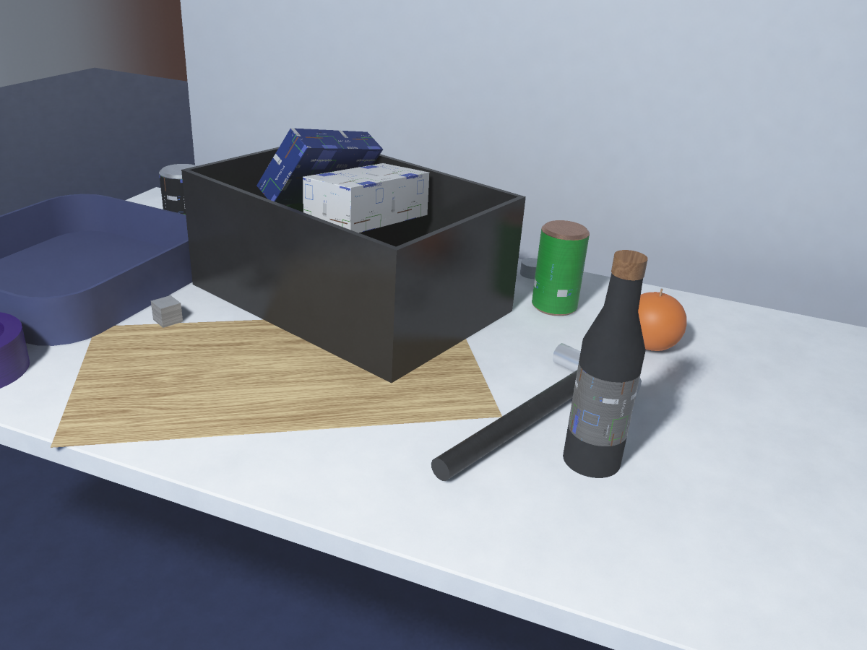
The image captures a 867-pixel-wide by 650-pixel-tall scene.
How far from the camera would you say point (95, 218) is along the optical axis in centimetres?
125.2

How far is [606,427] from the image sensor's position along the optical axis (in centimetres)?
75.6

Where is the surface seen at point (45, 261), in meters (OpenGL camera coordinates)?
(-0.575, 0.095, -1.151)

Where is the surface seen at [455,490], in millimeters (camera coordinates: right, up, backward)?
(21, -162, -756)

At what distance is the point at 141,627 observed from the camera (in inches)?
62.61

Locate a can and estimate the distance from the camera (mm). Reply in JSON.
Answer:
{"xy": [560, 267], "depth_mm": 1059}

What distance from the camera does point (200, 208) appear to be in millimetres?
1040

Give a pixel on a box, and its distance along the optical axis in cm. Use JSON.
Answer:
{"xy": [314, 159], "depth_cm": 103.3}

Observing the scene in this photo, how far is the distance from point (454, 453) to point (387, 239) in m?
0.511

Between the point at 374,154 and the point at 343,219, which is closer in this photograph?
the point at 343,219

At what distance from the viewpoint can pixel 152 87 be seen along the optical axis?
5.913 meters

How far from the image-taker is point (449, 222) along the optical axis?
1109mm

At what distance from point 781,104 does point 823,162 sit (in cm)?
11.0

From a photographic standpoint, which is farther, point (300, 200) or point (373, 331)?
point (300, 200)

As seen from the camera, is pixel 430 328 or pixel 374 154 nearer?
pixel 430 328

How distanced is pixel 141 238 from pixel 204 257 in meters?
0.223

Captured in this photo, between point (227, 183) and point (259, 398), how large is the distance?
37.3cm

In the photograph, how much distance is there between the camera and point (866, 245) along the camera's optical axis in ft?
3.954

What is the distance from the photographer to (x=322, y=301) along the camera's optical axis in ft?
3.104
